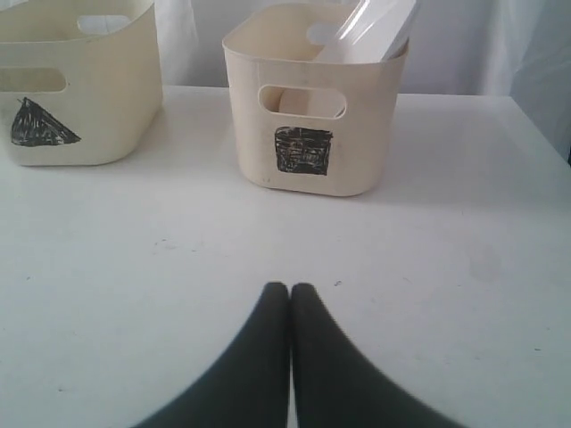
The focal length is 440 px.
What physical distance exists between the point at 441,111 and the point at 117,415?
0.60 m

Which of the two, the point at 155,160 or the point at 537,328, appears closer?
the point at 537,328

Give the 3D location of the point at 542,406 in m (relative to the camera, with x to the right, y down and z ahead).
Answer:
(0.167, 0.136, 0.285)

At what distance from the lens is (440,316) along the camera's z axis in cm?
34.5

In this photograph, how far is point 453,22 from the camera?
0.71 metres

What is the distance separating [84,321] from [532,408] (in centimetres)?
31.9

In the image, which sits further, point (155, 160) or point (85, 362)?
point (155, 160)

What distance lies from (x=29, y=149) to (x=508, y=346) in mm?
529

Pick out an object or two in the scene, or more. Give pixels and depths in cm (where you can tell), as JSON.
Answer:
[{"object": "plate", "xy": [370, 27]}, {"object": "triangle bin", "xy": [71, 89], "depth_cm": 48.1}, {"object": "square bin", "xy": [312, 134], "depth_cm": 42.4}]

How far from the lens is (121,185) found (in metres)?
0.50

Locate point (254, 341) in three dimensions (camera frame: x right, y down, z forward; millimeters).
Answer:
(-6, 29, 87)

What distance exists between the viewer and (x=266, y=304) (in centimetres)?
10.4

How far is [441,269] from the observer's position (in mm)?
389

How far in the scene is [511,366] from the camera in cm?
31.0

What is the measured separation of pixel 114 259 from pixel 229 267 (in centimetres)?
10.5

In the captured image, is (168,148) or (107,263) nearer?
(107,263)

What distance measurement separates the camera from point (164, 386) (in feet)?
0.96

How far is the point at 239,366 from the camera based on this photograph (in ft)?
0.26
